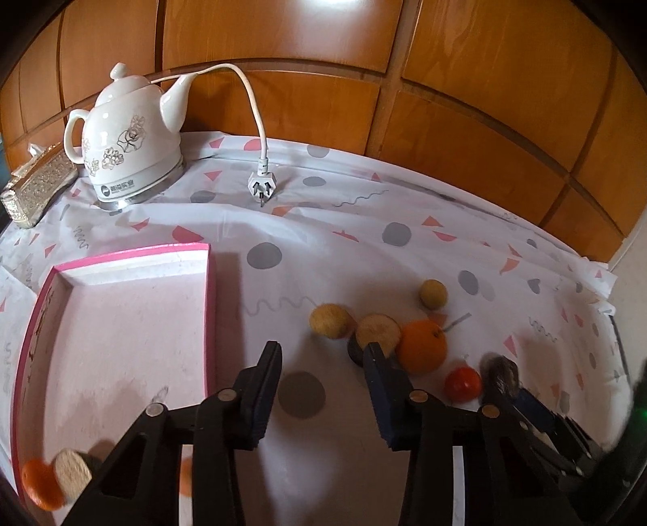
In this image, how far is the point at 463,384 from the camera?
14.5 cm

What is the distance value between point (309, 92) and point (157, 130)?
0.21 m

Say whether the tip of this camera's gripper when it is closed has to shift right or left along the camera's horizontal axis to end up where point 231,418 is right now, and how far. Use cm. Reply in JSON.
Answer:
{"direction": "left", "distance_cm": 2.9}

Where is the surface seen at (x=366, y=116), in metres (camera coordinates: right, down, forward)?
(0.065, -0.236, 0.295)

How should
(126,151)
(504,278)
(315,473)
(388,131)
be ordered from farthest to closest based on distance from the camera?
(388,131) > (504,278) > (126,151) > (315,473)

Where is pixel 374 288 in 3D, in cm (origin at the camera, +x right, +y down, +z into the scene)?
(4.6, 0.6, 21.1)

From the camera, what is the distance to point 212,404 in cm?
7.0

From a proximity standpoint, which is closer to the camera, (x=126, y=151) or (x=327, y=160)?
(x=126, y=151)

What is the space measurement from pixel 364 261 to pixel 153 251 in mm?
184

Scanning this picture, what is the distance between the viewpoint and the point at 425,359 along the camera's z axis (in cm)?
15.2

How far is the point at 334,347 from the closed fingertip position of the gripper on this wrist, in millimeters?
43

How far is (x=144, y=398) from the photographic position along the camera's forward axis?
0.392 feet

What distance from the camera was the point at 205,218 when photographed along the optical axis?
0.22 metres

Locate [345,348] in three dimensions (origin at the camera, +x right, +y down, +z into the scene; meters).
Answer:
(0.017, 0.047, 0.171)

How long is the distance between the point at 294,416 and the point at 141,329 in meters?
0.13

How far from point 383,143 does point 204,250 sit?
30.0cm

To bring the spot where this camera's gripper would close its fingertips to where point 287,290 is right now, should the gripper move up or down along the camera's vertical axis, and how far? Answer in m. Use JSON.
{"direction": "up", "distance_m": 0.028}

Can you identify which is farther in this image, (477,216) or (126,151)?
(477,216)

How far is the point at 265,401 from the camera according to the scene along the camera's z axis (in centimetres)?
8.2

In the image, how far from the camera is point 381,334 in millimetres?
159

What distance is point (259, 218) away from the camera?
0.22m

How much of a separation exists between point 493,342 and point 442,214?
0.19 metres

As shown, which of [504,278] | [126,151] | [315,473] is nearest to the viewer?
[315,473]

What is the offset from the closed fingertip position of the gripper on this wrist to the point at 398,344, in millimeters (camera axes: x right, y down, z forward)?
(53, 8, 30)

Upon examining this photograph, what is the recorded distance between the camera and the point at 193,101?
0.28m

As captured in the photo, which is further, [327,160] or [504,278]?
[327,160]

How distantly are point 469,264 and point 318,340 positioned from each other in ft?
0.67
